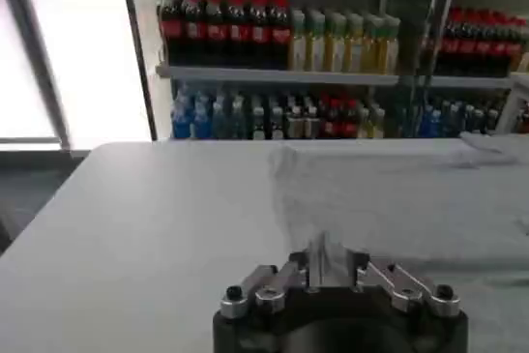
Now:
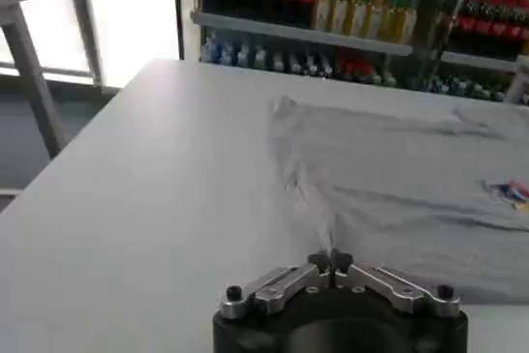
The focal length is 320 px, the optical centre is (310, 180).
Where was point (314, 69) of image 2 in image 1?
[297, 110]
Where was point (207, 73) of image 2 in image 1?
[171, 155]
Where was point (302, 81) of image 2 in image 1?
[292, 147]
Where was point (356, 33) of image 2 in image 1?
[338, 68]
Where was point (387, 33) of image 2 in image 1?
[370, 64]
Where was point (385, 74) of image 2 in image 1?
[372, 106]
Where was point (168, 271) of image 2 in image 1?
out of view
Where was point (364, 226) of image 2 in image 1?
out of view
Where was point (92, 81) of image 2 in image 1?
[59, 147]
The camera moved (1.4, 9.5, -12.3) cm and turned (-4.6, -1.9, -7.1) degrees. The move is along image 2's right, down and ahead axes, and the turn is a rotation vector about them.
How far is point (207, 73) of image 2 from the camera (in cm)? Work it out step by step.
Same point in image 1: (171, 155)
Lens distortion: small
Corrected for the turn = (171, 155) rotated by (4.6, 1.9, 7.1) degrees = (188, 113)
Parallax in y = 113 − 73 = 40 px
Pixels from centre = 113 − 180 = -67 px
Depth = (focal length × move down − pixels from centre × move ahead) / parallax = (320 × 9.5 − (-67) × (-12.3)) / 40 = (3040 − 824.1) / 40 = 2215.9 / 40 = 55.4 cm
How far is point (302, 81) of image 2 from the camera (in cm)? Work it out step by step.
Same point in image 1: (292, 147)
Lens distortion: small
Corrected for the turn = (292, 147) rotated by (4.6, 1.9, 7.1) degrees = (308, 120)
Parallax in y = 120 − 81 = 39 px
Pixels from centre = 120 − 180 = -60 px
Depth = (focal length × move down − pixels from centre × move ahead) / parallax = (320 × 9.5 − (-60) × (-12.3)) / 39 = (3040 − 738) / 39 = 2302 / 39 = 59.0 cm
